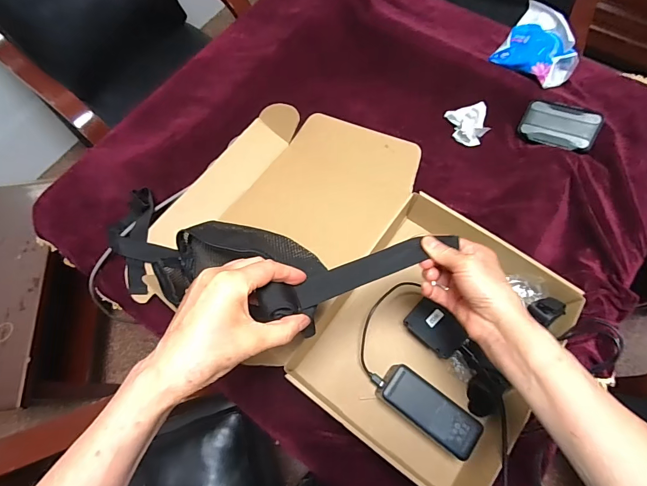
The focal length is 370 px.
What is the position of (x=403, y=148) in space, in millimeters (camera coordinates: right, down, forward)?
(125, -148, 593)

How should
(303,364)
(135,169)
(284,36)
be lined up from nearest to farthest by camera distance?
(303,364), (135,169), (284,36)

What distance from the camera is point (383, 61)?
790 mm

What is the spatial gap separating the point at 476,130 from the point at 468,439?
535 mm

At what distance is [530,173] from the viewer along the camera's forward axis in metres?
0.678

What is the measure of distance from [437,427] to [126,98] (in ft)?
4.054

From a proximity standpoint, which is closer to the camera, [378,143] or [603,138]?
[378,143]

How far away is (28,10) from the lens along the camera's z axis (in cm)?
98.5

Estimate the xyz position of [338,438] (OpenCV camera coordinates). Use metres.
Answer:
(0.022, 0.288, 0.550)

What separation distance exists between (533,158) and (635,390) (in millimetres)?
504

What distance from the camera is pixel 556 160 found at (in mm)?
692

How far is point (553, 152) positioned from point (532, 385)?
534 millimetres

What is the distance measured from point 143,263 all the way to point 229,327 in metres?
0.383

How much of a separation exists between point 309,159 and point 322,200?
3.46 inches

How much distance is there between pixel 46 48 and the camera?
1.038 metres

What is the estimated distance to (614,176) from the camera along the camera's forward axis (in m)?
0.689

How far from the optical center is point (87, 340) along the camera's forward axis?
3.666 ft

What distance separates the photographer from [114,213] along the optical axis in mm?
685

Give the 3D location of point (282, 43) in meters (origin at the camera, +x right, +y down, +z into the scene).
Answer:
(-0.092, -0.437, 0.815)

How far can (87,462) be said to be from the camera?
9.93 inches

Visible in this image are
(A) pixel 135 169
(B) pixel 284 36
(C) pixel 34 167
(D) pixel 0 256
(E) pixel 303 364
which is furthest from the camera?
(C) pixel 34 167

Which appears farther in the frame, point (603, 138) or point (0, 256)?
point (0, 256)

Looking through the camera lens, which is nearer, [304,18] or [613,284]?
[613,284]
